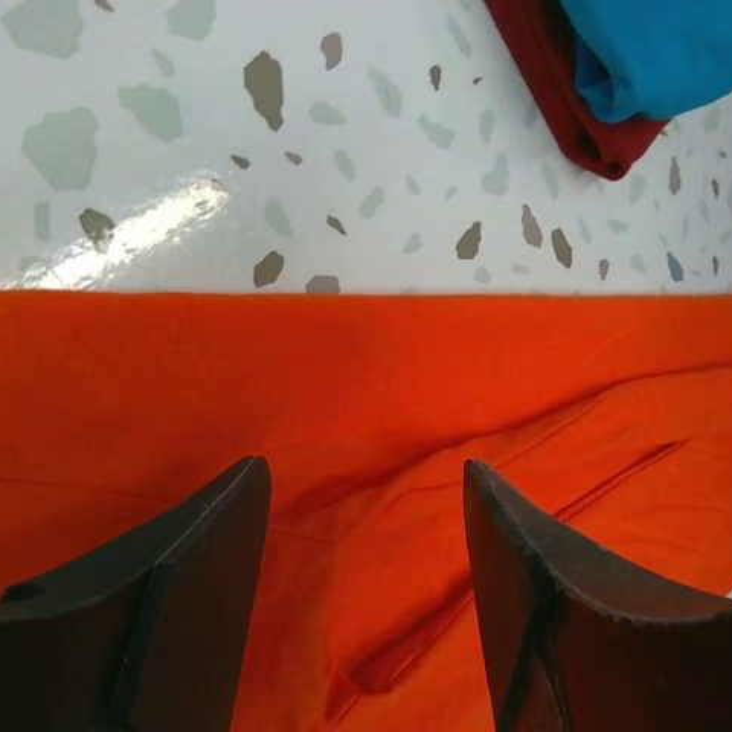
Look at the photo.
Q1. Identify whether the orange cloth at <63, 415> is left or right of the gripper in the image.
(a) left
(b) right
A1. (a)

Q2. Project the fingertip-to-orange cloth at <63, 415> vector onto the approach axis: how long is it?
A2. 1.7 centimeters

